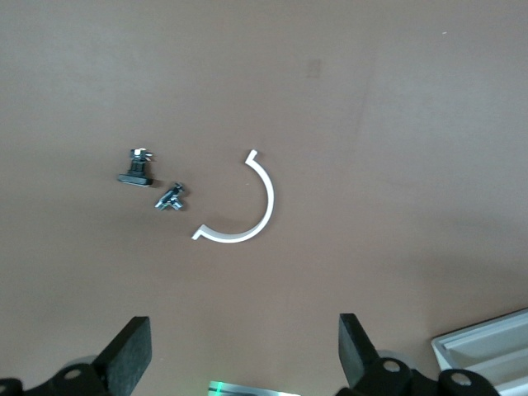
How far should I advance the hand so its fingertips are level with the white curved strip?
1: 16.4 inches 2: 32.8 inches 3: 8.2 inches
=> 1
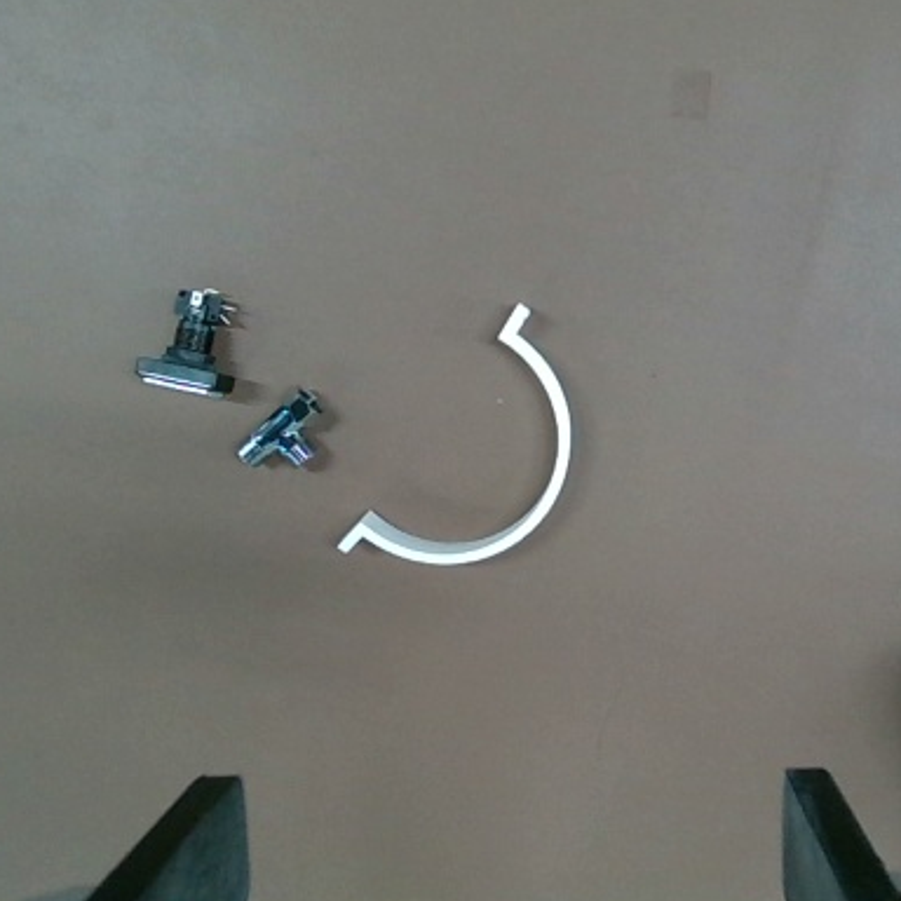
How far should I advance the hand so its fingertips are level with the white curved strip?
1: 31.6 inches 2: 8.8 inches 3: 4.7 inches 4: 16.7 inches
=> 4
